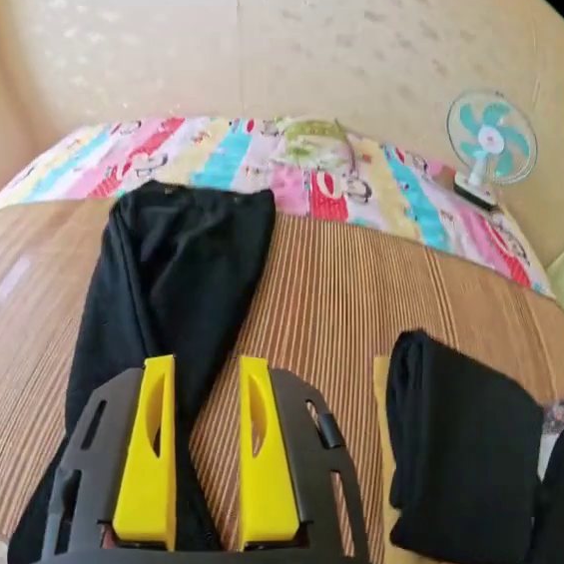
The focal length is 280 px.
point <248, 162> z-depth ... 34.4 inches
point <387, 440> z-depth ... 13.3 inches
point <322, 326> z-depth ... 17.9 inches
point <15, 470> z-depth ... 7.5 inches
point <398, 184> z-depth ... 36.5 inches
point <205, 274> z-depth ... 18.6 inches
